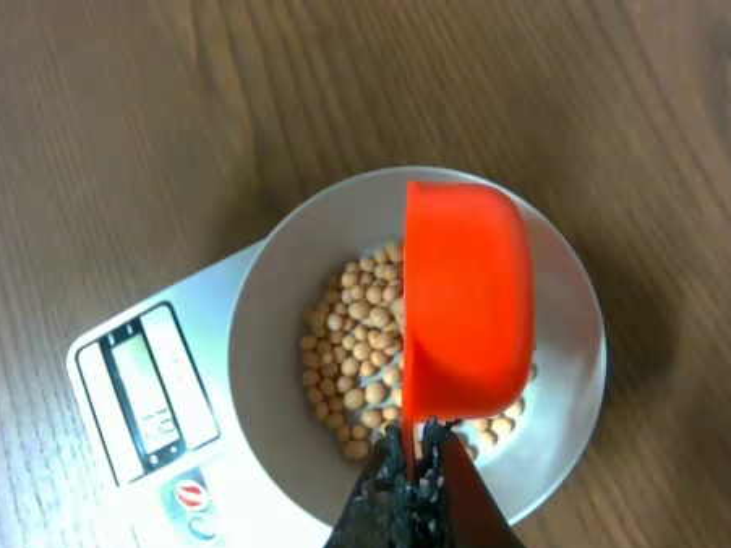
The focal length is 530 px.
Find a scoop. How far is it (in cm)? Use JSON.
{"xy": [465, 244], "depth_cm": 12.0}
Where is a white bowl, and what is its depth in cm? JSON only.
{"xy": [347, 219], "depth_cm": 19.1}
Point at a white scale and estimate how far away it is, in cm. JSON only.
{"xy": [221, 532], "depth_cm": 22.0}
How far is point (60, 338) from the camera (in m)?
0.26
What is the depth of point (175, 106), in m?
0.28
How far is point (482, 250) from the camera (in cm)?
12.0
